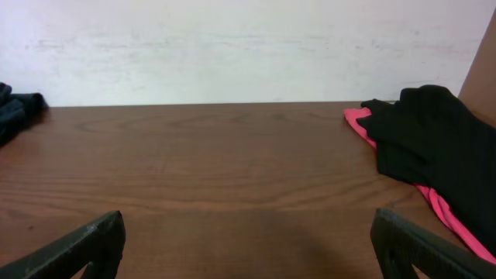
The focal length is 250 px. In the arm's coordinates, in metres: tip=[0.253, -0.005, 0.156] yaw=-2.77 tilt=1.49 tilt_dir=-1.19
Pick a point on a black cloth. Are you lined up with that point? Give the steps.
Black cloth: pixel (436, 142)
Spot straight below the gripper: below the image
Gap right in the image ≈ 0.289 m
Gap up in the image ≈ 0.271 m
Image right, in the arm's axes = (cos(yaw), sin(yaw)) = (cos(-2.77), sin(-2.77)) = (-0.932, -0.363)
Image up, in the arm's axes = (-sin(yaw), cos(yaw)) = (0.363, -0.932)
Move = gap right × image right + gap up × image up = 0.289 × (-0.932, -0.363) + 0.271 × (0.363, -0.932) = (-0.171, -0.357) m
Target = tip + move = (0.253, -0.005) + (-0.171, -0.357) = (0.082, -0.362) m
Length of the move = √((-0.171)² + (-0.357)²) = 0.396 m
Lined up (within 0.02 m)? 0.396 ≥ 0.02, so no
